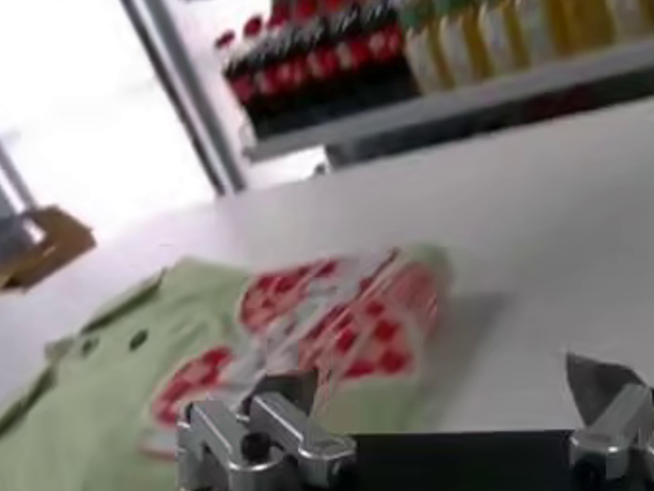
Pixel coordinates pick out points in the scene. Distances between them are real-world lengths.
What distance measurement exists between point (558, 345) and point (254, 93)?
1.17 meters

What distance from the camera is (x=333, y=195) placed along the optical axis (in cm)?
63.6

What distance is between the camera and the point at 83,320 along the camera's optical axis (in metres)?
0.62

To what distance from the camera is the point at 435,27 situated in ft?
3.67

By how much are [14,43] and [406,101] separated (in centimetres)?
200.3

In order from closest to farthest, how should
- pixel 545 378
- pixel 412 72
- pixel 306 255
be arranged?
pixel 545 378, pixel 306 255, pixel 412 72

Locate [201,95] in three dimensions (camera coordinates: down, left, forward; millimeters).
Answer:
(-515, 420, 2274)

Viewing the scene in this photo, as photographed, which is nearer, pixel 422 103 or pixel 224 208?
pixel 224 208

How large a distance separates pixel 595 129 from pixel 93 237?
8.444ft

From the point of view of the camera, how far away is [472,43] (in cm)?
108.9

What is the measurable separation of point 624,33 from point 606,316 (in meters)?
0.82

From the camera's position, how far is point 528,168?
1.621ft

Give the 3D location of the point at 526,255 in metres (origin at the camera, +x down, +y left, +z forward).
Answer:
(0.006, -0.123, 0.379)

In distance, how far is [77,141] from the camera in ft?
9.00

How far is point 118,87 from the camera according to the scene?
2.47 m

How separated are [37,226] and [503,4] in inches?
99.82

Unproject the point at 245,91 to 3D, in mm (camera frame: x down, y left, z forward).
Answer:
(-325, 166, 1386)

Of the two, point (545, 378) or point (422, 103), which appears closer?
point (545, 378)

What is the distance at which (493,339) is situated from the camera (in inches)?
12.66

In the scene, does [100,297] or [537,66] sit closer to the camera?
[100,297]

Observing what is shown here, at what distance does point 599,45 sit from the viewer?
98.2 cm

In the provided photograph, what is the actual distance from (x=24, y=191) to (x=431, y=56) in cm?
248.8

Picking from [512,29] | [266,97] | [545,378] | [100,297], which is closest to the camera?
[545,378]
